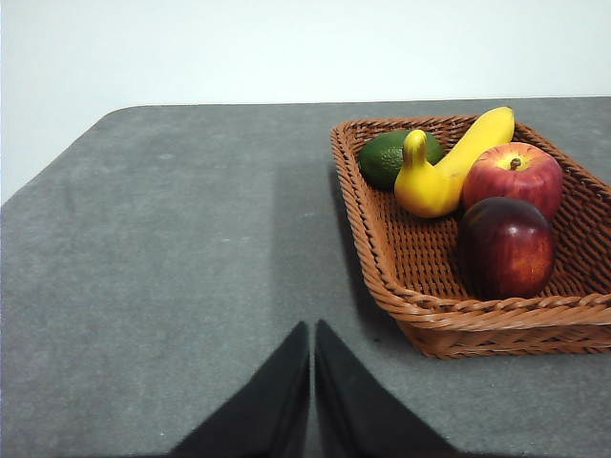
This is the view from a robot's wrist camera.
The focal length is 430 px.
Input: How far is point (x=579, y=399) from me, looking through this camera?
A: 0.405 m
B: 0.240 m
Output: B: 0.240 m
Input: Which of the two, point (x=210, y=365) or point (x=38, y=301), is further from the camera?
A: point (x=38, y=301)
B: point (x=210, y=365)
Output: A: point (x=38, y=301)
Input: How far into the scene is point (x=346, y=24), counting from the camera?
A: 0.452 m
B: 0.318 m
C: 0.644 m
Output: C: 0.644 m
